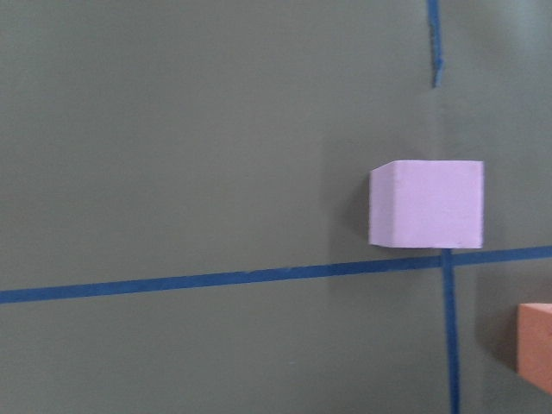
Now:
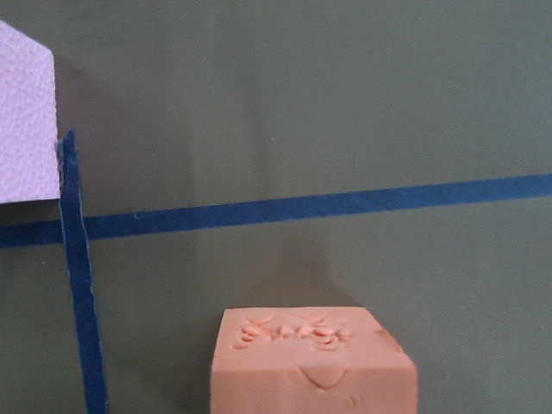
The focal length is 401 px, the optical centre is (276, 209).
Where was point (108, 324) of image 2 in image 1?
[463, 309]
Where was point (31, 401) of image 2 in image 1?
[423, 350]
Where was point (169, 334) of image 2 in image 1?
[492, 315]
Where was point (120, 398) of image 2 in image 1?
[468, 350]
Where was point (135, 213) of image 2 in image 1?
[477, 252]
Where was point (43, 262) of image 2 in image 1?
[432, 276]
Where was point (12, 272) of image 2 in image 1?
[417, 281]
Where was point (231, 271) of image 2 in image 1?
[523, 282]
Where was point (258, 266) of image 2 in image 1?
[536, 280]
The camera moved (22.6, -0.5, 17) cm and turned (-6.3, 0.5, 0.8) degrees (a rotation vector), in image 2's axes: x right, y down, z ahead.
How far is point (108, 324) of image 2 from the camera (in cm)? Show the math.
In image 1: (463, 309)
Lens distortion: small
With the camera's turn undone = (463, 309) rotated by (6.3, -0.5, -0.8) degrees = (456, 260)
Shift in x = 456 - 108 = 348 px
Pixels from centre = 456 - 276 = 180 px
Depth = (focal length · move right - pixels from centre · move ahead) / shift = (401 · 22.6 - 180 · 17) / 348 = (9062.6 - 3060) / 348 = 6002.6 / 348 = 17.2 cm
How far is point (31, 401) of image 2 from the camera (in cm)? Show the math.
In image 1: (423, 350)
Lens distortion: small
With the camera's turn undone = (423, 350) rotated by (6.3, -0.5, -0.8) degrees = (416, 300)
Shift in x = 416 - 31 = 385 px
Pixels from centre = 416 - 276 = 140 px
Depth = (focal length · move right - pixels from centre · move ahead) / shift = (401 · 22.6 - 140 · 17) / 385 = (9062.6 - 2380) / 385 = 6682.6 / 385 = 17.4 cm
